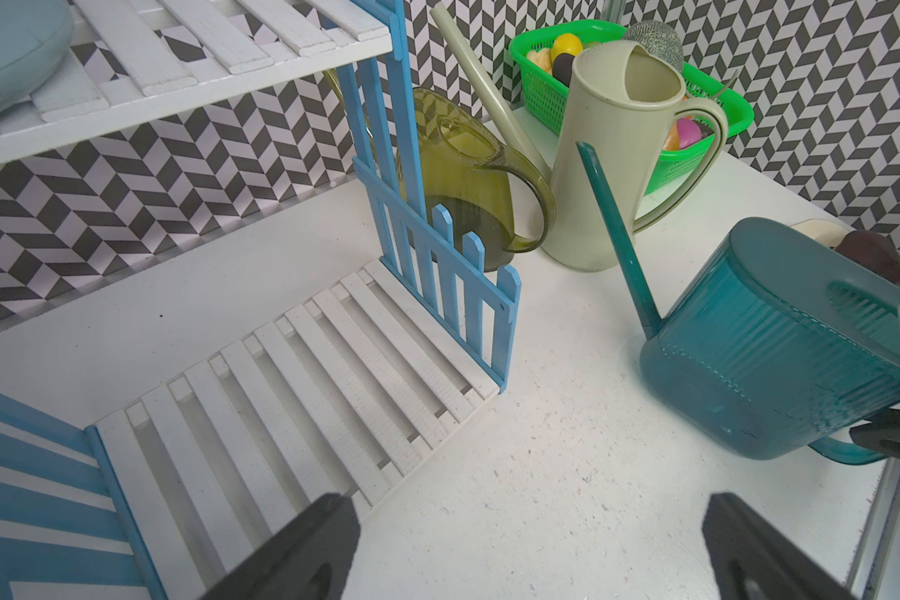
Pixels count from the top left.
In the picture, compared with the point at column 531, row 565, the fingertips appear higher.
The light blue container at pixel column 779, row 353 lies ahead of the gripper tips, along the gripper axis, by 0.159 m.
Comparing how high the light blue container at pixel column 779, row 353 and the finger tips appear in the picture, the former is higher.
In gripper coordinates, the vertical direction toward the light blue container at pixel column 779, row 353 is down.
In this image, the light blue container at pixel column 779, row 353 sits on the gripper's right.
